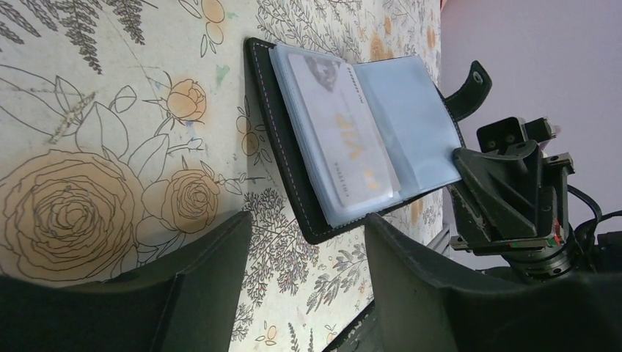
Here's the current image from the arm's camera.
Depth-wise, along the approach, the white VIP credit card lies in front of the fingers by 5cm.
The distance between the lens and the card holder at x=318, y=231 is 15cm.
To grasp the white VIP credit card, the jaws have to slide right.
